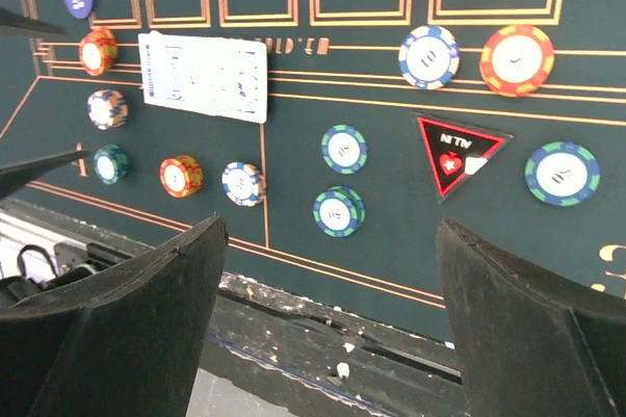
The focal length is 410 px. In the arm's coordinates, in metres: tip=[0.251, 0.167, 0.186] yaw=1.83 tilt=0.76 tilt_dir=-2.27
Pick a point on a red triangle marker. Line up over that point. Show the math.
Red triangle marker: pixel (461, 147)
Going straight down, the gripper lands at: (442, 147)
Error right in the image ≈ 0.013 m
Error up in the image ≈ 0.002 m
Image right, in the arm's axes = (cos(yaw), sin(yaw)) = (cos(1.83), sin(1.83)) = (-0.256, 0.967)
Image up, in the arm's axes = (-sin(yaw), cos(yaw)) = (-0.967, -0.256)
Move = error right × image right + error up × image up = 0.013 × (-0.256, 0.967) + 0.002 × (-0.967, -0.256) = (-0.005, 0.012) m
New position = tip + move = (0.251, 0.167) + (-0.005, 0.012) = (0.246, 0.179) m
Length of the move = √((-0.005)² + 0.012²) = 0.013 m
Lined up already (within 0.02 m)? 0.013 < 0.02, so yes
